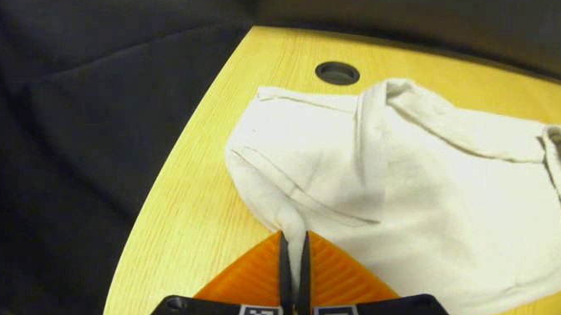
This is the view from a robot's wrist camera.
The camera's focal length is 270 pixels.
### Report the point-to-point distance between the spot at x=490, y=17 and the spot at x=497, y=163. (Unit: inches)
Taking depth into account, the spot at x=490, y=17 and the spot at x=497, y=163 are 11 inches apart.

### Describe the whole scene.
A gripper with orange fingers is holding part of a white cloth item that lies crumpled on a light wooden table. The table has a round dark-rimmed hole near its far edge. Dark material fills the background on the left and along the top.

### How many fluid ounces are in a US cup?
There are 8 US fluid ounces in one US cup.

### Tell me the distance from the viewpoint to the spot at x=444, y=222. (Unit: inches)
The distance between the lens and the spot at x=444, y=222 is 6 inches.

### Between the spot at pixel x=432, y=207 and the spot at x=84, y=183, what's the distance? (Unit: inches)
The vector from the spot at pixel x=432, y=207 to the spot at x=84, y=183 has a length of 23 inches.

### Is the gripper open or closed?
Closed, pinching some fabric

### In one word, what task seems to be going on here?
Folding

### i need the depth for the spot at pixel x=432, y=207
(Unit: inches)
From the lens, the spot at pixel x=432, y=207 is about 7 inches away.

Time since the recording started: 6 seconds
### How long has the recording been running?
6 seconds

